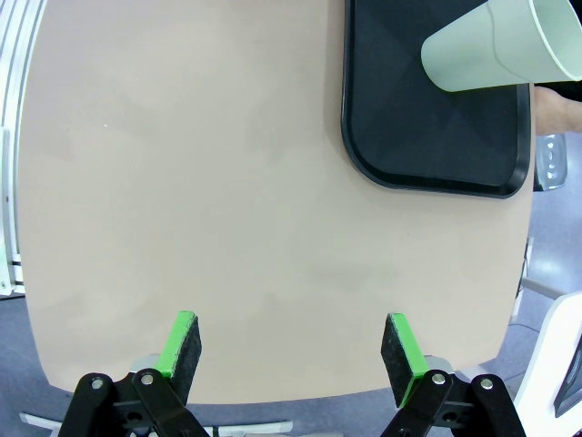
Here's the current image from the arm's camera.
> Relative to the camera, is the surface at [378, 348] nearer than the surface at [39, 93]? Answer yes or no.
no
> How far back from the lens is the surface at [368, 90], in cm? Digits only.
29.3
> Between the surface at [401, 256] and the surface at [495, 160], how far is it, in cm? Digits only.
17.0
